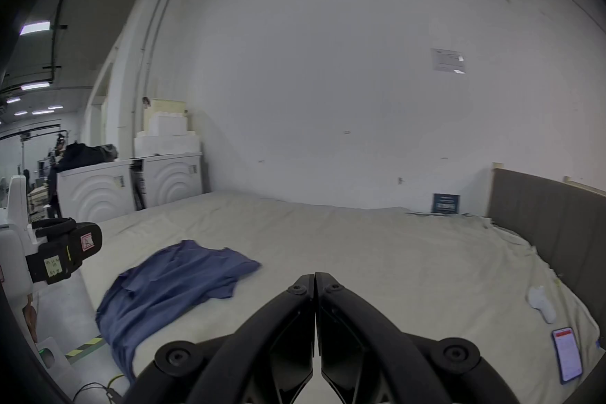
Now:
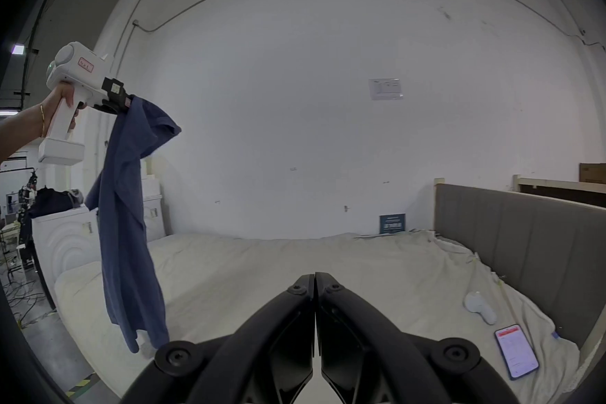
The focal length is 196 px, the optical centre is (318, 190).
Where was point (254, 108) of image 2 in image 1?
[308, 66]
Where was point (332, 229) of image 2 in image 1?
[383, 201]
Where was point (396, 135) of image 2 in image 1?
[459, 110]
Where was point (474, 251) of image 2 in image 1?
[532, 245]
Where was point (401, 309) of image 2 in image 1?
[468, 295]
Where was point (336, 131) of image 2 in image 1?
[397, 97]
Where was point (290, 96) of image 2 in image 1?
[348, 56]
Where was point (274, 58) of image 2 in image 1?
[331, 17]
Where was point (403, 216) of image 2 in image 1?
[457, 198]
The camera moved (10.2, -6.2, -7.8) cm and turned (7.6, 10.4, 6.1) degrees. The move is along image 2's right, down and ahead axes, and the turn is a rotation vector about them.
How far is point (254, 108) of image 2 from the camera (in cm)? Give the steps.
Same point in image 1: (308, 66)
Lens distortion: too large to triangulate
Depth ≈ 130.6 cm
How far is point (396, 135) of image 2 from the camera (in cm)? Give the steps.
Same point in image 1: (459, 110)
Lens distortion: too large to triangulate
Depth ≈ 118.3 cm
